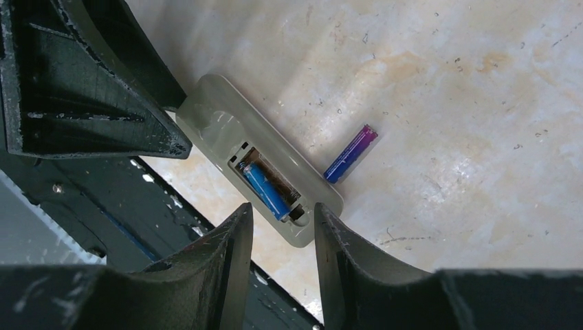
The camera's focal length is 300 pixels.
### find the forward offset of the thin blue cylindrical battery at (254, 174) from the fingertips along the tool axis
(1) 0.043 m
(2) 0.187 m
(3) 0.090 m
(1) 0.043 m

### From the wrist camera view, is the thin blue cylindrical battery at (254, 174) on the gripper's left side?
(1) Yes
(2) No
(1) Yes

